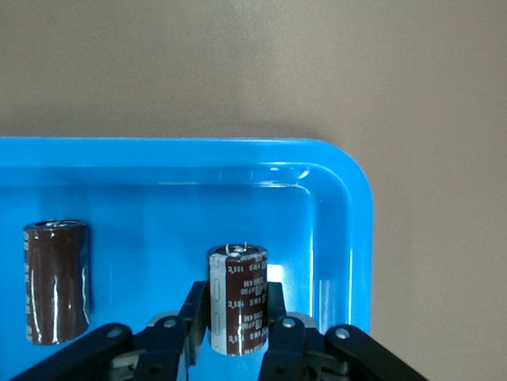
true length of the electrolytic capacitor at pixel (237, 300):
5.0 centimeters
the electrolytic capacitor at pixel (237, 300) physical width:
2.6 centimeters
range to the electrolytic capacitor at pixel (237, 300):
13.6 centimeters
